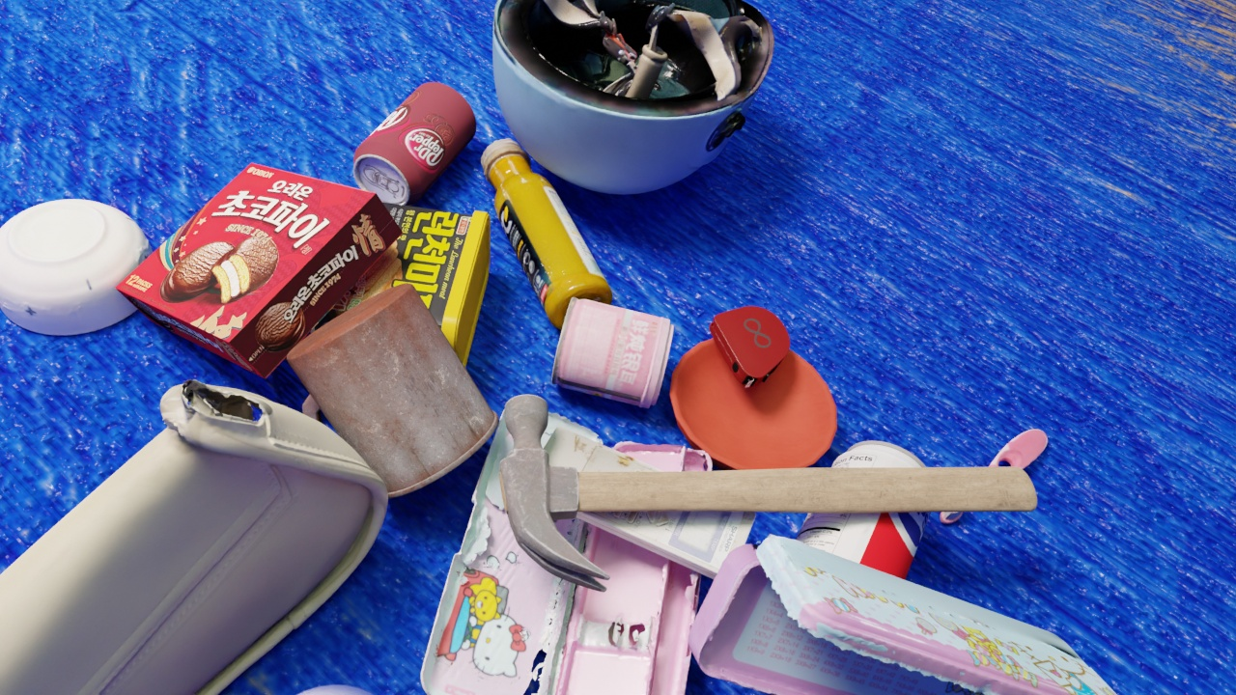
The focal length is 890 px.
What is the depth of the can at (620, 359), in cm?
63.9
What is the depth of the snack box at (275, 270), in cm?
60.5
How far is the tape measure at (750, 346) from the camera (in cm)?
64.8
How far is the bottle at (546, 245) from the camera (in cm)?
71.9
